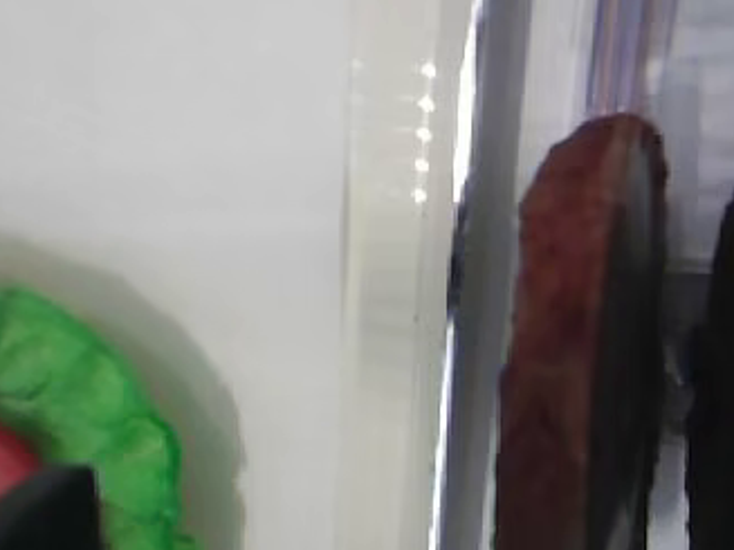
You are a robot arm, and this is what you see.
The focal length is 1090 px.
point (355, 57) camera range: 22 cm.
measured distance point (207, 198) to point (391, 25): 5 cm.
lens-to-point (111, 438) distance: 22 cm.
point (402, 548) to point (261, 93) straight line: 10 cm.
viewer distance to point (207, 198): 23 cm.
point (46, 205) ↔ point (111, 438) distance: 5 cm.
